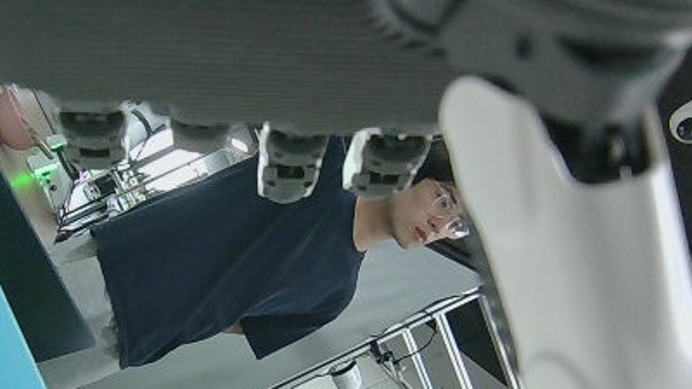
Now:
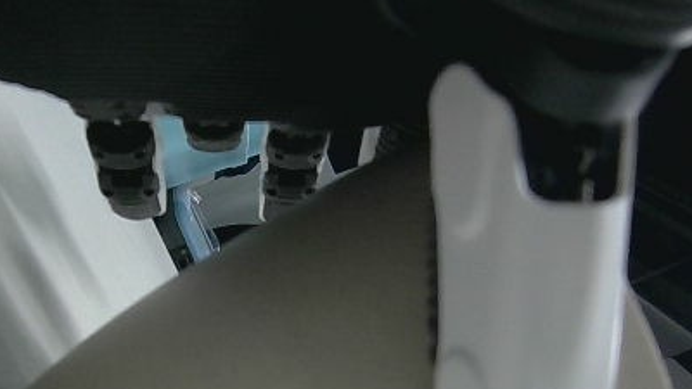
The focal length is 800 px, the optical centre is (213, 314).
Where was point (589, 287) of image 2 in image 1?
moved
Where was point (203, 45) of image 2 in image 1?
moved
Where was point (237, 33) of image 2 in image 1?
moved
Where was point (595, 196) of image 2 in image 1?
on the gripper
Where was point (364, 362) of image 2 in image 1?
out of view
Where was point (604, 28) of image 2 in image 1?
on the gripper
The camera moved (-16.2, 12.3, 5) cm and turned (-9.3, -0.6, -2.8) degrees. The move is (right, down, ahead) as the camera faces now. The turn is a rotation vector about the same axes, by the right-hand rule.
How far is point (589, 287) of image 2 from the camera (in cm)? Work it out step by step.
Match in image 1: it moved, so can't triangulate
Depth by eye ≈ 7.3 cm
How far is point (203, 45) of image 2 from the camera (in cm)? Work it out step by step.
Match in image 1: it moved, so can't triangulate
Depth by eye ≈ 8.3 cm
